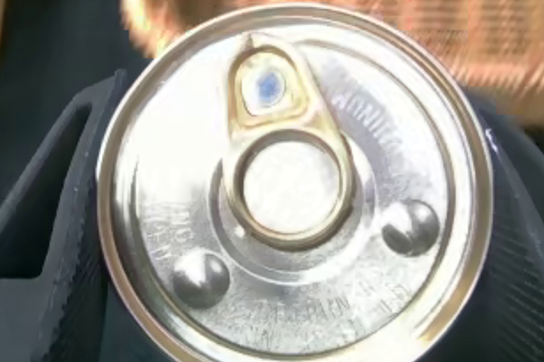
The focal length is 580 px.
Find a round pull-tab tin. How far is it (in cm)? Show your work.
Pixel: (295, 177)
Opposite edges: (98, 203), (491, 203)
Size in the image = 491 - 98 = 393 px
Physical size ~ 6.9 cm
Depth = focal length * physical size / size in the image = 580 * 6.9 / 393 = 10.2 cm
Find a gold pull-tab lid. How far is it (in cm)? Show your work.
Pixel: (279, 113)
Opposite edges: (287, 45), (287, 248)
Size in the image = 248 - 45 = 203 px
Physical size ~ 3.6 cm
Depth = focal length * physical size / size in the image = 580 * 3.6 / 203 = 10.3 cm
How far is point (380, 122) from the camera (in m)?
0.102
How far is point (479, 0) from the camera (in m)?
0.259
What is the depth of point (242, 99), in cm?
10.2
